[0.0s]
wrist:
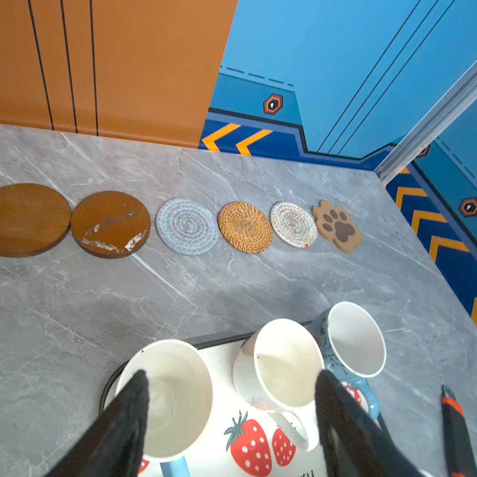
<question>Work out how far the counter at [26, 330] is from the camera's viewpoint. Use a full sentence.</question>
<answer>In camera coordinates, the counter at [26, 330] has a depth of 30.2 cm.</answer>
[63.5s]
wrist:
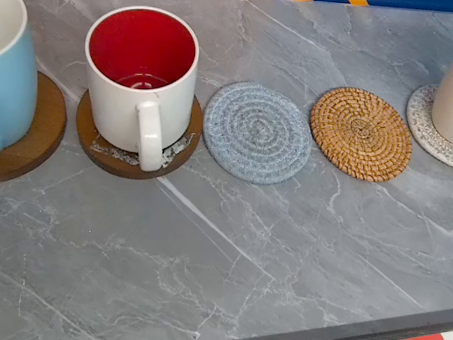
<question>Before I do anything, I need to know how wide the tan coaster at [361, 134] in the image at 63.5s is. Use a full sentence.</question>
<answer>The estimated width of the tan coaster at [361, 134] in the image at 63.5s is 10.9 cm.</answer>
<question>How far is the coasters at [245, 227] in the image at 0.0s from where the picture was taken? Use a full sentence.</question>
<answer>Measured from the camera, the coasters at [245, 227] in the image at 0.0s is 49.3 cm away.</answer>
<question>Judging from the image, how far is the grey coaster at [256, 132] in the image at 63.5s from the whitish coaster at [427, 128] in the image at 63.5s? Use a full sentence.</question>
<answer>Taking depth into account, the grey coaster at [256, 132] in the image at 63.5s and the whitish coaster at [427, 128] in the image at 63.5s are 18.8 cm apart.</answer>
